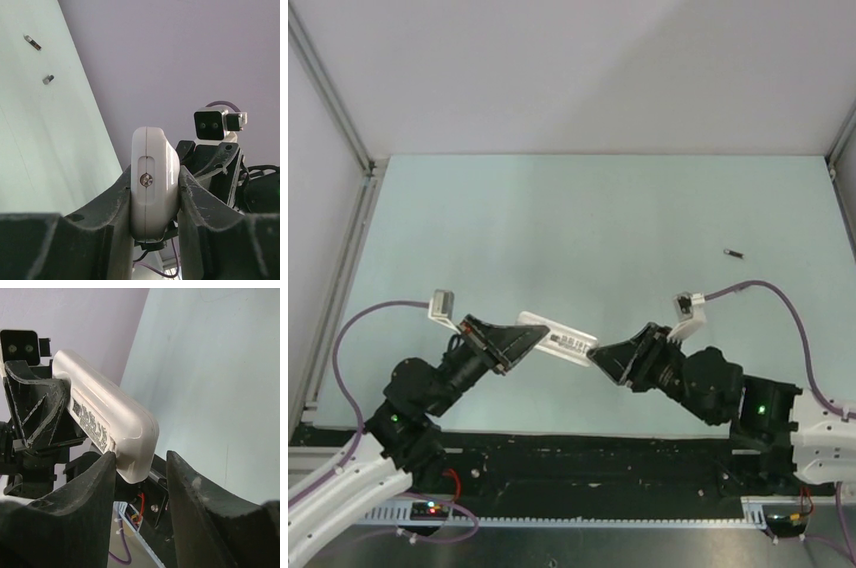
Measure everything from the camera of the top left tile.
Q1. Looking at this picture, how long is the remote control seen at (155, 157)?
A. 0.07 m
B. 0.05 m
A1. B.

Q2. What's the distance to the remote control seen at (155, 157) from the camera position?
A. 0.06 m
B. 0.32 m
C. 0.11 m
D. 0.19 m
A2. C.

